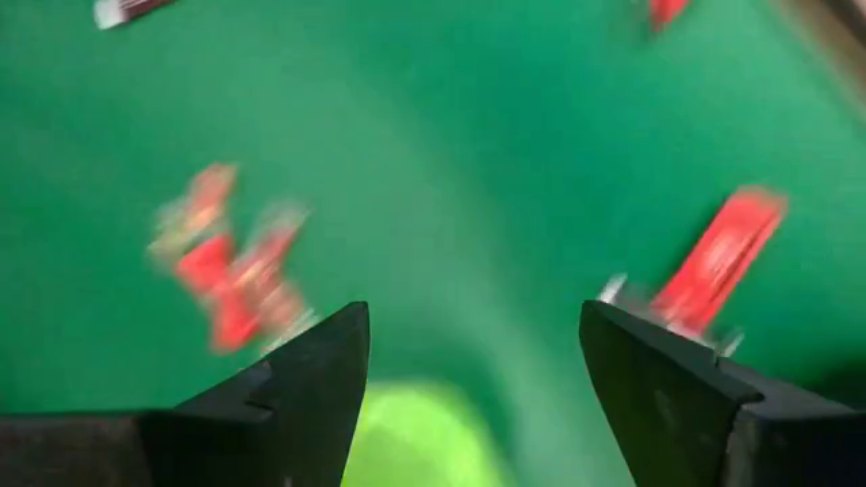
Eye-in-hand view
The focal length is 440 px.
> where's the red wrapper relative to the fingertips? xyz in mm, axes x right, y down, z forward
(167, -10, 172)
